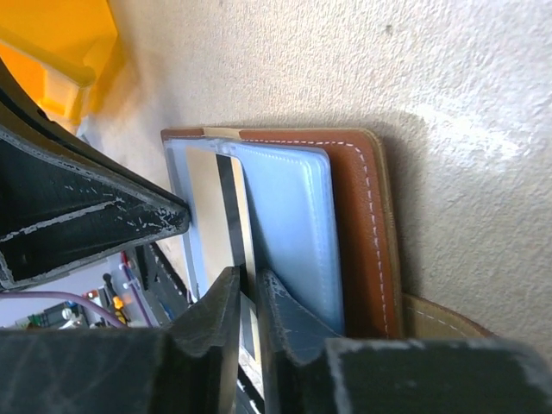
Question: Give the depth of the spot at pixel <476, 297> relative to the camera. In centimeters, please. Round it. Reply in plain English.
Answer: The z-distance from the camera to the spot at pixel <476, 297> is 8 centimeters.

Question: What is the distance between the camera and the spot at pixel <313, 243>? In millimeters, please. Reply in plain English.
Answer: From the lens, the spot at pixel <313, 243> is about 98 millimeters away.

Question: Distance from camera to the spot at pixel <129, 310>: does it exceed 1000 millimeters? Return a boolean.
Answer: False

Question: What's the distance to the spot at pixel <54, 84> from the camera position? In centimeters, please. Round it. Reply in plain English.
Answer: The z-distance from the camera to the spot at pixel <54, 84> is 24 centimeters.

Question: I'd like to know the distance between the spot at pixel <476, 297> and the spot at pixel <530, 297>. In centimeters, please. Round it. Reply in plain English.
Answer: Measured point to point, the spot at pixel <476, 297> and the spot at pixel <530, 297> are 1 centimeter apart.

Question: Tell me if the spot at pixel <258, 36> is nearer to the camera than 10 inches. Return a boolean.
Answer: True

